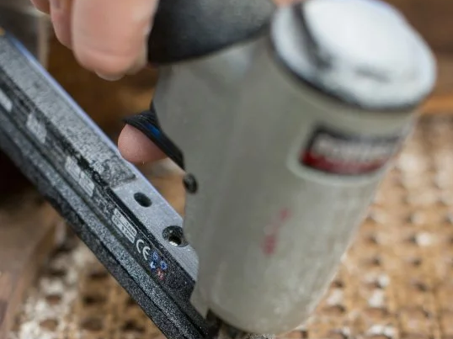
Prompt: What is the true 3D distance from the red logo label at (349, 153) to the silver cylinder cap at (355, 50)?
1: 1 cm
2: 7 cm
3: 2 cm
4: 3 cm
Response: 4

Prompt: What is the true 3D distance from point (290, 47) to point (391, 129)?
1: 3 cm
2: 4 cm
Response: 2

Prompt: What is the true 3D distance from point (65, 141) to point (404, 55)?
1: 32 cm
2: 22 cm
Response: 2

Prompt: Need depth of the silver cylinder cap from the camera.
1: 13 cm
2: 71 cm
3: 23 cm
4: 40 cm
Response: 4

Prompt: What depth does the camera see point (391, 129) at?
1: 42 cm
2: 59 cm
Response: 1

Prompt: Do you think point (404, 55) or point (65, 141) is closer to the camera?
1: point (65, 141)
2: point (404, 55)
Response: 2

